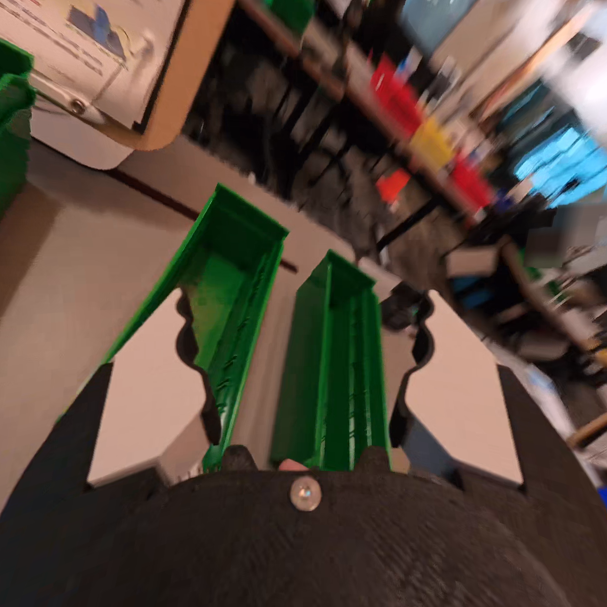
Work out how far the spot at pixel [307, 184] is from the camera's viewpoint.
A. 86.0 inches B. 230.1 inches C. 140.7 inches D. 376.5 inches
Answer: A.
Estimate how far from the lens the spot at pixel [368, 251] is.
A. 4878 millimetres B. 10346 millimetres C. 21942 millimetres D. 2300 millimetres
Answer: D.
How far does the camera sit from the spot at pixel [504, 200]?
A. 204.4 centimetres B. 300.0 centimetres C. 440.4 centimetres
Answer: C.
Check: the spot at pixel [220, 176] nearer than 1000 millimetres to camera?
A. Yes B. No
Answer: A.
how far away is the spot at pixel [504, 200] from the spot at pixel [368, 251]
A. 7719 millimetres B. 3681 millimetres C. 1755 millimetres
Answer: B.
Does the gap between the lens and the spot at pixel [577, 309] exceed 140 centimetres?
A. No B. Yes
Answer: B.
